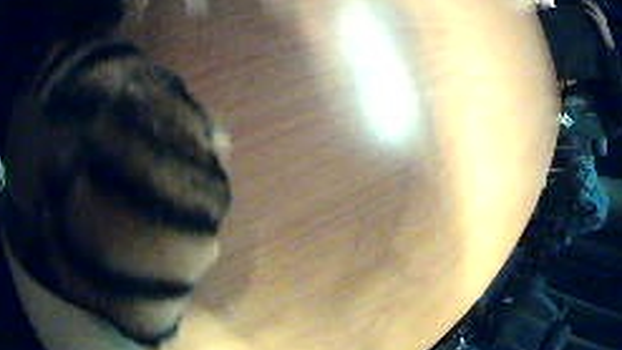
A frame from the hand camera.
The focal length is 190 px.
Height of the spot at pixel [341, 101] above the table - 0.0 cm
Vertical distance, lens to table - 6.5 cm
